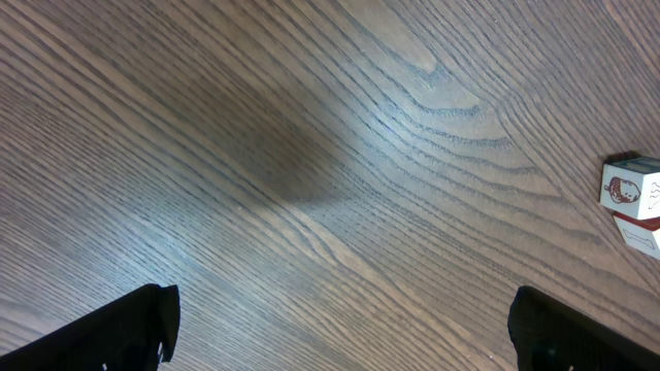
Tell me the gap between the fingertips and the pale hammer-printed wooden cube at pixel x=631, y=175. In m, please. About 0.223 m from the pale hammer-printed wooden cube at pixel x=631, y=175.
